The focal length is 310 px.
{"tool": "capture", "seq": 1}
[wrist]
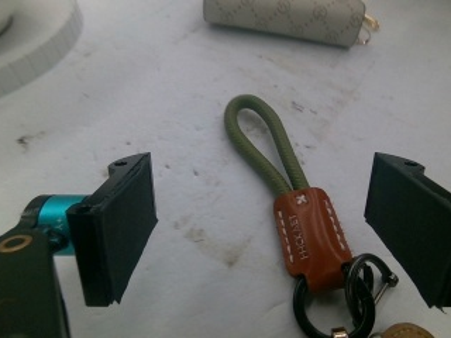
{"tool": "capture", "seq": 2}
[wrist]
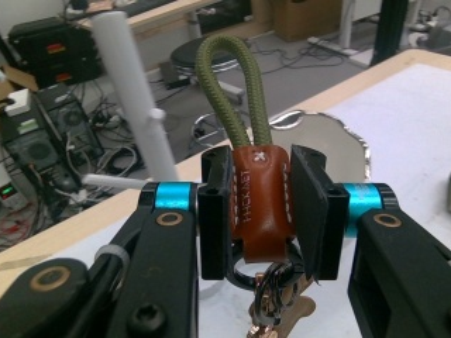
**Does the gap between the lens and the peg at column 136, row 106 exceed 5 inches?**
yes

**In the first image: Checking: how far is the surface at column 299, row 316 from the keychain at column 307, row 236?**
~1.1 inches

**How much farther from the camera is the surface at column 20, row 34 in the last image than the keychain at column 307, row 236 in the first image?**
78.6 inches

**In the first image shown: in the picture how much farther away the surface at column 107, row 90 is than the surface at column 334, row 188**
~1.4 inches

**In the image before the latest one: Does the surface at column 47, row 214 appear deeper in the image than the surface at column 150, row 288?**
no

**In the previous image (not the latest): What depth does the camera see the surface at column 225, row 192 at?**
~5.6 inches

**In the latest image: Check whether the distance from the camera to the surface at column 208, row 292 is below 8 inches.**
no

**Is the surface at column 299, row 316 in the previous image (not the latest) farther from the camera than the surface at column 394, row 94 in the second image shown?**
no

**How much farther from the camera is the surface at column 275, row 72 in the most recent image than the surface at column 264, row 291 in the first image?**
82.1 inches

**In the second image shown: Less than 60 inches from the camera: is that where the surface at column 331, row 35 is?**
no

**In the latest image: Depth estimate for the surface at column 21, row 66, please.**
~88.5 inches

